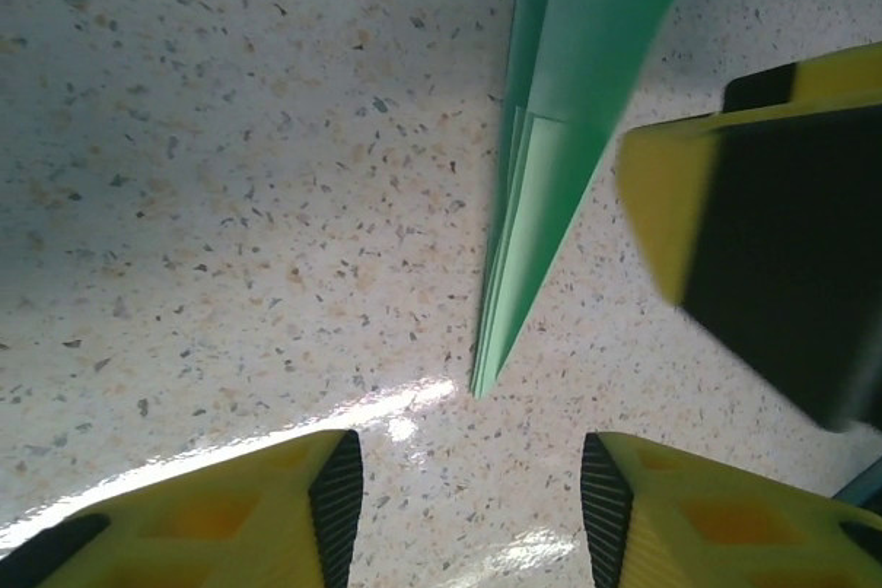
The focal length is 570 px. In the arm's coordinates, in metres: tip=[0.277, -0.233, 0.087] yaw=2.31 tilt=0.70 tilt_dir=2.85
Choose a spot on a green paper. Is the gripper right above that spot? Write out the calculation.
Green paper: pixel (588, 16)
Spot straight below the gripper: (309, 343)
Gap right in the image ≈ 0.098 m
Gap up in the image ≈ 0.099 m
Image right, in the arm's axes = (cos(yaw), sin(yaw)) = (cos(2.31), sin(2.31)) = (-0.674, 0.739)
Image up, in the arm's axes = (-sin(yaw), cos(yaw)) = (-0.739, -0.674)
Move = gap right · image right + gap up · image up = 0.098 · (-0.674, 0.739) + 0.099 · (-0.739, -0.674) = (-0.139, 0.006) m
Goal = tip + move = (0.277, -0.233) + (-0.139, 0.006) = (0.138, -0.227) m
Distance to move = √((-0.139)² + 0.006²) = 0.139 m
Lined up (within 0.02 m)? 0.139 ≥ 0.02, so no
